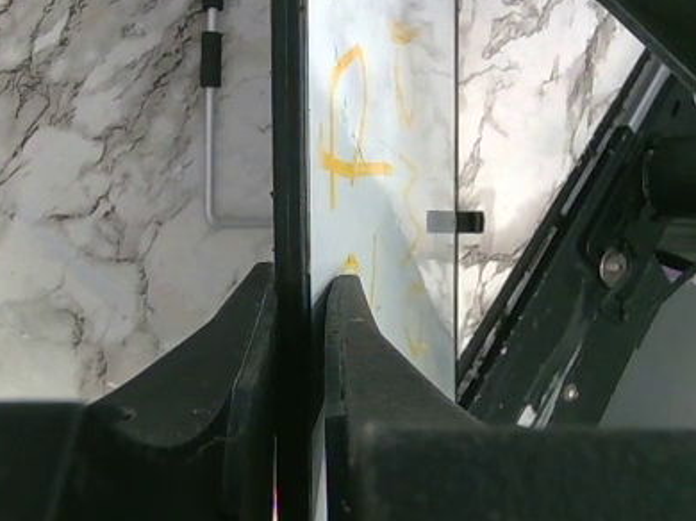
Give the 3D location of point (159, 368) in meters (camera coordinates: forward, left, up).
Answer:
(0.092, 0.025, -0.014)

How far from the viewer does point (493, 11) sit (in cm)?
44.1

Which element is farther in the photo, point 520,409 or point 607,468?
point 520,409

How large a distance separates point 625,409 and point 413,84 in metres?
0.434

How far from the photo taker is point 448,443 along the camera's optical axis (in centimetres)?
3.5

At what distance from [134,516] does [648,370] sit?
586mm

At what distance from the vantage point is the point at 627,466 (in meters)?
0.034

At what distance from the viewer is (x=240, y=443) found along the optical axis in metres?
0.079

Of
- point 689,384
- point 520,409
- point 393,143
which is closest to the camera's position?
point 393,143

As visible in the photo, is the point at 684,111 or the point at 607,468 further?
the point at 684,111

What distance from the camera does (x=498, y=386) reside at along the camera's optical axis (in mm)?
477

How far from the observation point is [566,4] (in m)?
0.482

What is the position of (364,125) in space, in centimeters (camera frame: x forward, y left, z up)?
(16.0, -0.4, 3.1)

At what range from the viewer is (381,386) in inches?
3.44

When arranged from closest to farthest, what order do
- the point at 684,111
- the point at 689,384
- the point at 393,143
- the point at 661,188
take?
the point at 393,143, the point at 661,188, the point at 684,111, the point at 689,384

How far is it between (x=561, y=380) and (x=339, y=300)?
0.423m

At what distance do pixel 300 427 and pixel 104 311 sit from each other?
224 millimetres

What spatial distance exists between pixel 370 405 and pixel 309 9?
7.2 cm

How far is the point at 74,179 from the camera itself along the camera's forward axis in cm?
30.3

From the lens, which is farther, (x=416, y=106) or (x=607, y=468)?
(x=416, y=106)

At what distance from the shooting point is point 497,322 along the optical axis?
473 millimetres

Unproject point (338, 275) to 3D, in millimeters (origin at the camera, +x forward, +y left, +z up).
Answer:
(141, 2, -3)

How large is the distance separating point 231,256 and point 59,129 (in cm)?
10.2
